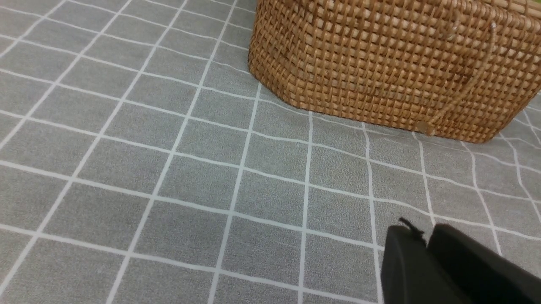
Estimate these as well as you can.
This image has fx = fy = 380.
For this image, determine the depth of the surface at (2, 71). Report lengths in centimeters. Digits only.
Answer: 27.5
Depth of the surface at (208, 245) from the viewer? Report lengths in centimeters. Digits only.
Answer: 21.9
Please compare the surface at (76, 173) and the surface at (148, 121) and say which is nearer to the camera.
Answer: surface at (76, 173)
